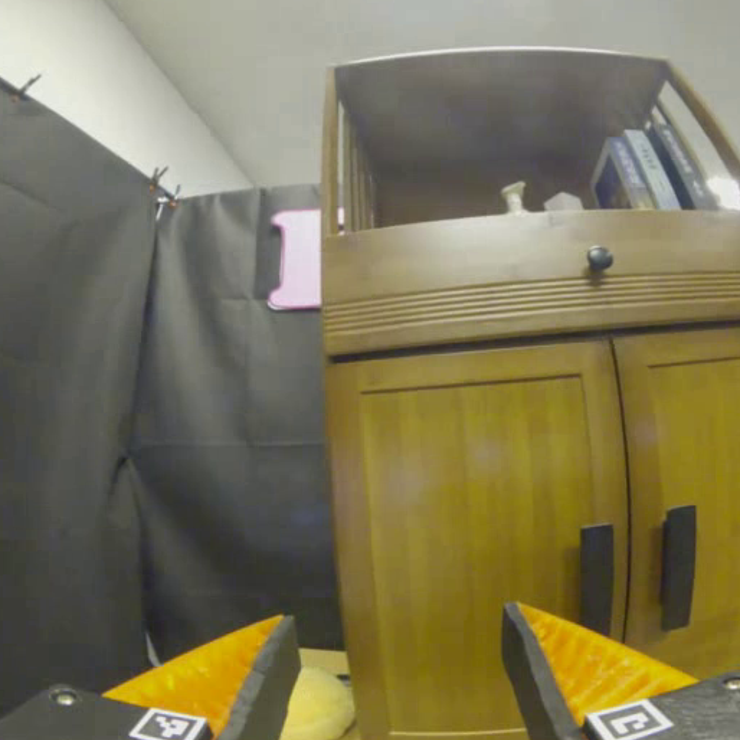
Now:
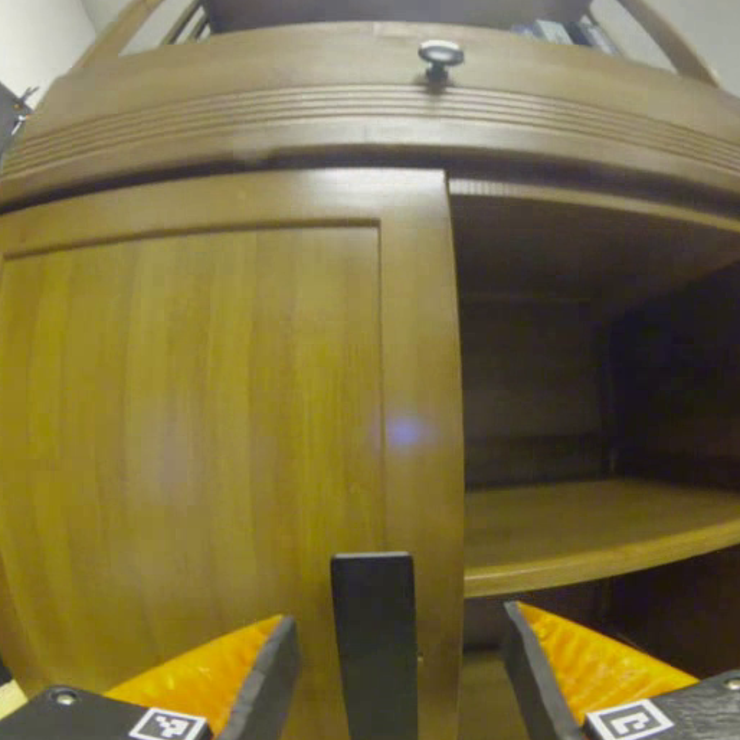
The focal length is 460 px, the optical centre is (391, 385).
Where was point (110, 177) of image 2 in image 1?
[423, 346]
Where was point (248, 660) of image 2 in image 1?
on the gripper
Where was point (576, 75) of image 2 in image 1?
[673, 246]
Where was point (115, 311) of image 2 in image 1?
[452, 428]
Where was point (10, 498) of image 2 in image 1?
[385, 531]
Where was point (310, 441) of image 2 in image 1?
[559, 485]
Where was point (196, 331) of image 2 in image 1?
[500, 437]
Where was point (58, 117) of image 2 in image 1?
[348, 287]
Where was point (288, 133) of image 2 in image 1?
[525, 321]
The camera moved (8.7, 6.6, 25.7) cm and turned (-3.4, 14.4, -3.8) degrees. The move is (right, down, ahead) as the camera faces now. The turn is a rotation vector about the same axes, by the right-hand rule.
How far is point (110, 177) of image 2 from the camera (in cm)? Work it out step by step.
In image 1: (423, 346)
Lens distortion: too large to triangulate
Depth ≈ 21.3 cm
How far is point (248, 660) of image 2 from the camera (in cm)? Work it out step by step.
In image 1: it moves with the camera, so can't triangulate
Depth ≈ 11.3 cm
